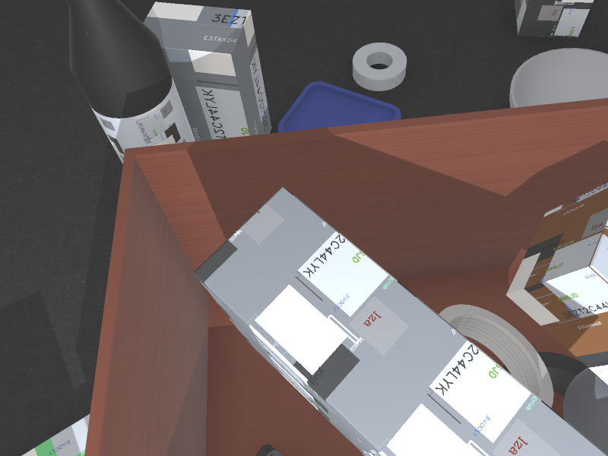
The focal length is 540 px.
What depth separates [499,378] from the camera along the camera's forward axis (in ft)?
0.70

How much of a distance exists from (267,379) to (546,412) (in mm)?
309

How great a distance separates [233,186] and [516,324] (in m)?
0.29

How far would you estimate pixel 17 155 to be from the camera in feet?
2.14

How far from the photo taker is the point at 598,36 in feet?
2.26

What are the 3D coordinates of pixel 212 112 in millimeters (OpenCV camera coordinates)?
(-93, -116, 551)

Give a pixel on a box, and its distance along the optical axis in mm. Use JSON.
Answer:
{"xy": [213, 68], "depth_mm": 497}

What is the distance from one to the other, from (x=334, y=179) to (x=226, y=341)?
207mm

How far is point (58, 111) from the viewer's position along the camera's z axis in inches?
27.04

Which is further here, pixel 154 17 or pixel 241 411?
pixel 154 17

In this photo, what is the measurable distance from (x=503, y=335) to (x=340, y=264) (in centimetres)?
23.2

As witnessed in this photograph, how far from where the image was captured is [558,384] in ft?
1.46

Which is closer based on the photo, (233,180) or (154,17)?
(233,180)

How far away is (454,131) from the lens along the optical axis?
0.35m

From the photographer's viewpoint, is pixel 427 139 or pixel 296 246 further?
pixel 427 139

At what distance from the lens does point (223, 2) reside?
0.78 m

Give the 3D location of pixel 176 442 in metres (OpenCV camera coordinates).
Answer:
(-0.088, 0.148, 0.375)

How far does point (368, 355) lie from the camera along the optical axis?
22.0 centimetres
